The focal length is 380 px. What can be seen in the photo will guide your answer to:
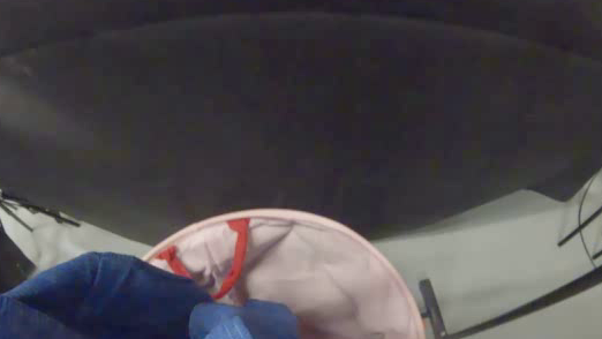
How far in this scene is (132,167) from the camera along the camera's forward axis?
1.994 feet

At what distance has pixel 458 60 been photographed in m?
0.401

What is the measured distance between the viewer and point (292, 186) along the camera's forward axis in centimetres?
66.6

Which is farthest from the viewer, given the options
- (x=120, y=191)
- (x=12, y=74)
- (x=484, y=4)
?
(x=120, y=191)

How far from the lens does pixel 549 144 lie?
52.0 centimetres

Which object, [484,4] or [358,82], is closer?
[484,4]

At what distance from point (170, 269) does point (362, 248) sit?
0.234m

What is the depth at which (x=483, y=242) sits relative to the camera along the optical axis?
2.899ft

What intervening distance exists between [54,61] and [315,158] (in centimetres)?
41.4

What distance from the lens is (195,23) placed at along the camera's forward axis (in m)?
0.372

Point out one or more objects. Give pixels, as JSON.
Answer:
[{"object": "hamper", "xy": [356, 303]}]

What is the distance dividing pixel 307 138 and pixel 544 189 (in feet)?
2.376

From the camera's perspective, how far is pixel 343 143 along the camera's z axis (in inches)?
21.69

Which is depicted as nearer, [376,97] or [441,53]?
[441,53]

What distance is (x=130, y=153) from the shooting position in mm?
571

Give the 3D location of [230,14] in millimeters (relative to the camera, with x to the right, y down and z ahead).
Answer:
(-68, -195, 366)

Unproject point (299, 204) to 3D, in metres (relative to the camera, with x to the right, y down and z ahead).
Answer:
(-0.003, 0.079, 0.730)

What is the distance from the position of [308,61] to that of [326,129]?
5.21 inches
